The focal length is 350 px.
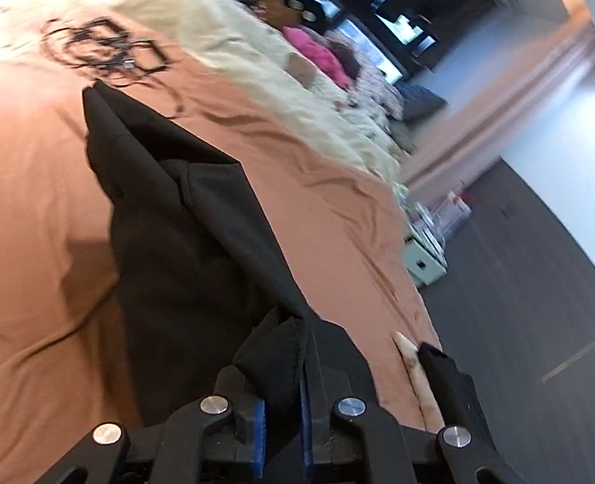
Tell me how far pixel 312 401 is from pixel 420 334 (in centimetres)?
91.3

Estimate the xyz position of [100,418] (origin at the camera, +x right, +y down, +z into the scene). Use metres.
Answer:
(-0.169, 0.153, 0.234)

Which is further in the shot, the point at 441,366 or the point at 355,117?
the point at 355,117

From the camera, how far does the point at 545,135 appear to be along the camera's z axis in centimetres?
173.8

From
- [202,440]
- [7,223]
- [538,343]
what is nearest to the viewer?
[202,440]

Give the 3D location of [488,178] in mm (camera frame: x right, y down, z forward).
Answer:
(1239, -412, 1964)

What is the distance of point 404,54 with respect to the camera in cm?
229.0

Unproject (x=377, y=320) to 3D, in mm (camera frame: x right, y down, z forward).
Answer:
(187, 180, 769)

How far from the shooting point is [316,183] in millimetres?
947

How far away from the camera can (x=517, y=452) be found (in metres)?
1.128

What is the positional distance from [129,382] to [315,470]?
0.941ft

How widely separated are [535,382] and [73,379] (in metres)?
1.752

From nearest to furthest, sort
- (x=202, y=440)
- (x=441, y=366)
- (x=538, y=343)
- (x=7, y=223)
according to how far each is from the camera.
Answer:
(x=202, y=440) → (x=7, y=223) → (x=441, y=366) → (x=538, y=343)

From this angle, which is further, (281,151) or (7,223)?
(281,151)

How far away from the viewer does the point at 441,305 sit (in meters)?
1.855

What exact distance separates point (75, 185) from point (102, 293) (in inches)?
6.41

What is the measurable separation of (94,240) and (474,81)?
2.423 metres

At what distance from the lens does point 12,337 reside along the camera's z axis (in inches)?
8.43

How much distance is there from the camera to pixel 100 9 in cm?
61.3

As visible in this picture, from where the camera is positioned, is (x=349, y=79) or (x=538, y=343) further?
(x=349, y=79)

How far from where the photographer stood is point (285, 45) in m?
1.496

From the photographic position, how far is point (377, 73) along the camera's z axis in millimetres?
1763

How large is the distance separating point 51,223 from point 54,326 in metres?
0.128
